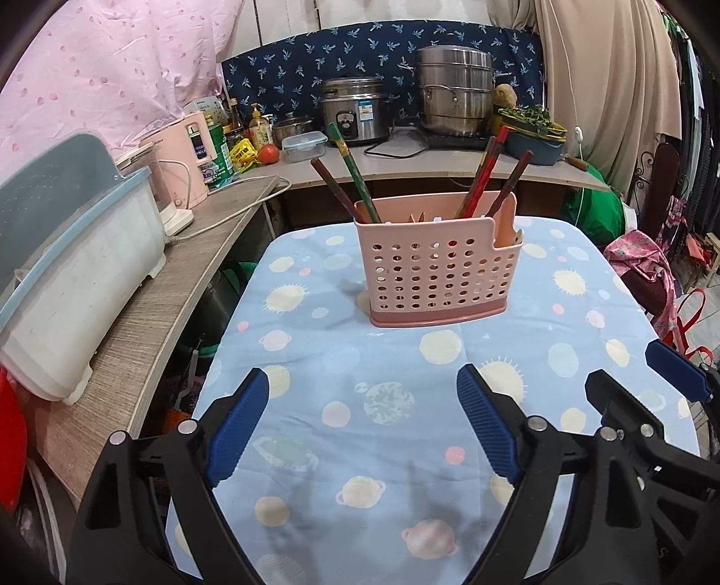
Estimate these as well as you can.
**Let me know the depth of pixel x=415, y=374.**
around 29.2 cm

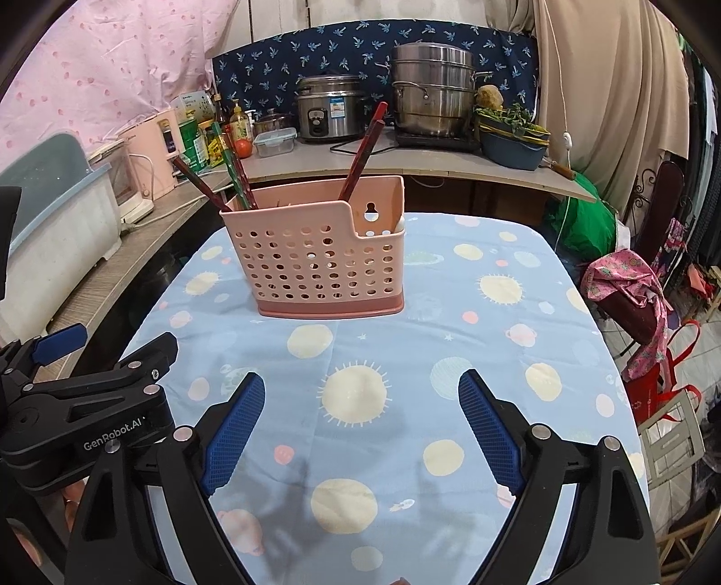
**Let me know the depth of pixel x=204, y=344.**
around 31.2 cm

